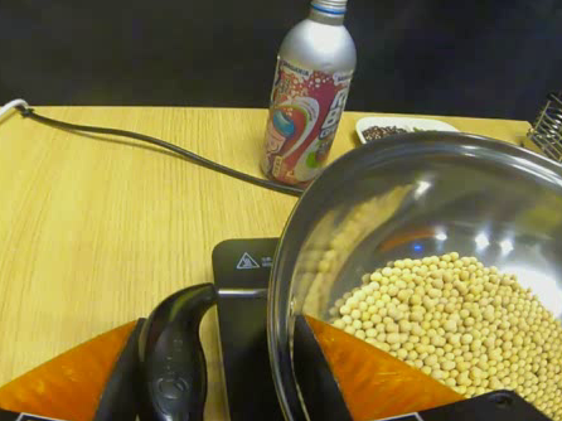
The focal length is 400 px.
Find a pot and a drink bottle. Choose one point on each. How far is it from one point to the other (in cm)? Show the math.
Pot: at (479, 289), depth ≈ 18.9 cm
Drink bottle: at (309, 87), depth ≈ 28.1 cm
Gap across the image ≈ 16.8 cm
Depth gap = 28.1 − 18.9 = 9.2 cm
Straight-line distance = √(gap across the image² + depth gap²) = √(16.8² + 9.2²) = 19.2 cm
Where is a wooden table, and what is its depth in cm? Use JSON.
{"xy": [6, 264], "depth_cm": 24.5}
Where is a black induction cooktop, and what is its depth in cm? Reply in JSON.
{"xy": [246, 327], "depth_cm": 17.4}
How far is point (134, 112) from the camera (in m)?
0.415
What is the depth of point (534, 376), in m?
0.140
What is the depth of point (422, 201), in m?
0.209
